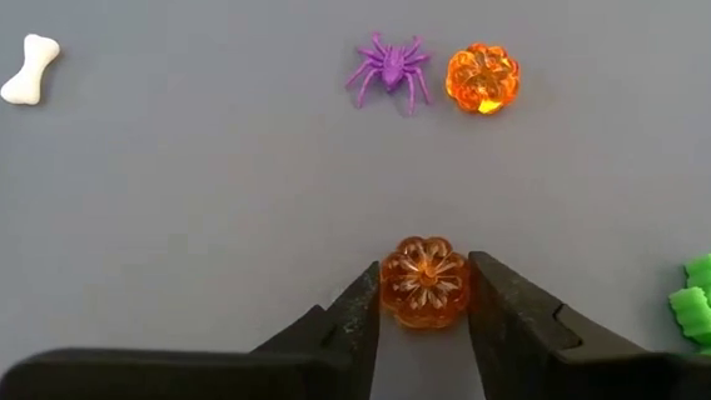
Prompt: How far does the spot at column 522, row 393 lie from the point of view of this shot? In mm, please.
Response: 67 mm

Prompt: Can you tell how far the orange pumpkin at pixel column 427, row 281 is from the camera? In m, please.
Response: 0.100 m

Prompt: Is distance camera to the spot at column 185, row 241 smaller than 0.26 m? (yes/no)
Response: yes

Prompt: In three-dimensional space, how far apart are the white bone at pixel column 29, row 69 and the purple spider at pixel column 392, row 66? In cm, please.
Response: 11.6 cm

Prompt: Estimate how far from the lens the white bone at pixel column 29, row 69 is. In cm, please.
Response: 13.2 cm

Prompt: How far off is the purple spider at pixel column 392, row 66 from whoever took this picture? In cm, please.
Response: 13.2 cm

